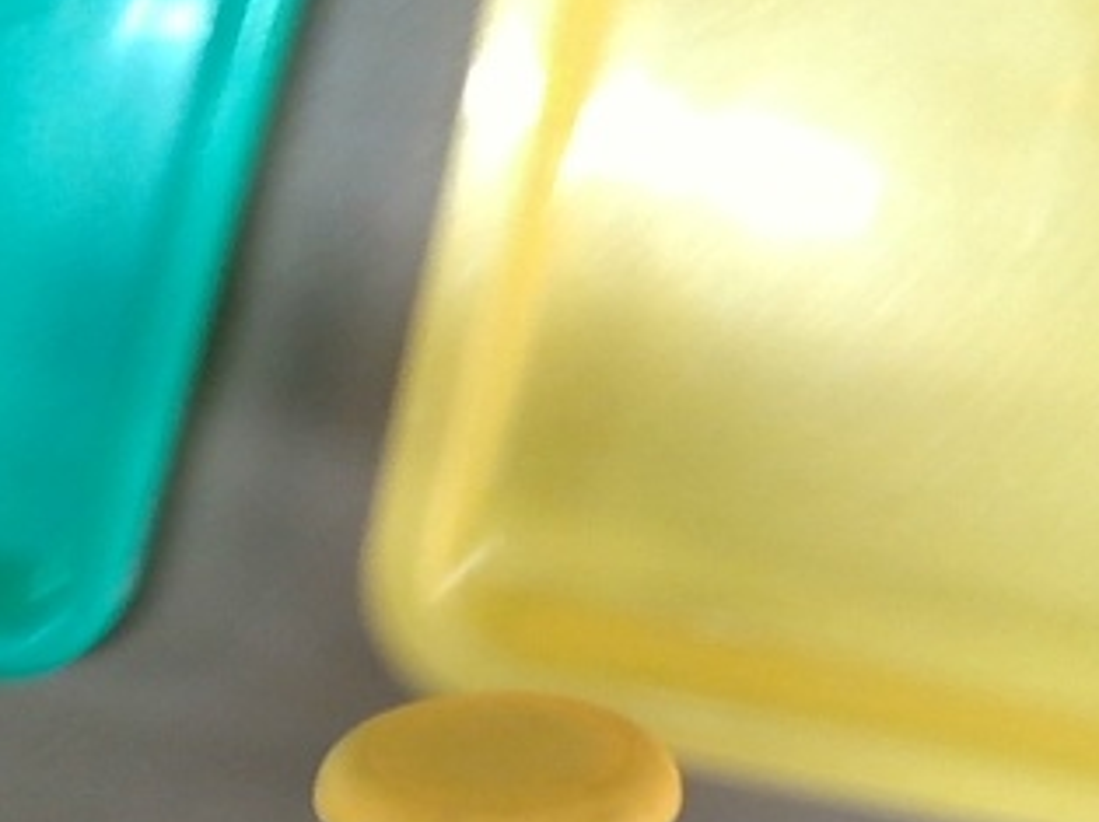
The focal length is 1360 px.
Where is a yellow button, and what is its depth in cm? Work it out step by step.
Location: (505, 802)
Edge pixels: (316, 804), (677, 804)
Size in pixels = 677 − 316 = 361 px
True size ≈ 3.7 cm
Distance = focal length × true size / size in pixels = 1360 × 3.7 / 361 = 13.9 cm
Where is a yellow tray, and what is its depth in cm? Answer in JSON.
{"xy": [1086, 110], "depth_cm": 31.3}
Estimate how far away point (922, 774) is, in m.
0.32
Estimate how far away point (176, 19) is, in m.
0.30
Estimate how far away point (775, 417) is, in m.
0.32
